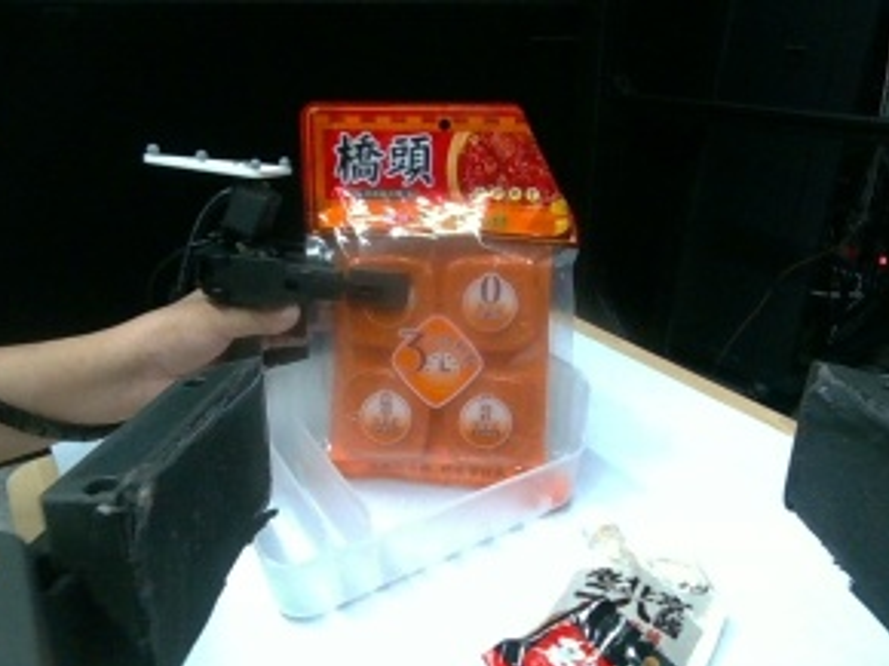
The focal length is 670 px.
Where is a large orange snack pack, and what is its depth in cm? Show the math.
Pixel: (433, 197)
Edges: (439, 105), (439, 483)
Apparent size = 483 - 105 = 378 px
Real size ≈ 25.7 cm
Depth = focal length · real size / apparent size = 670 · 25.7 / 378 = 45.6 cm
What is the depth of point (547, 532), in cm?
44.4
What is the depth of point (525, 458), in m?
0.458
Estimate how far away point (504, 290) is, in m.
0.438
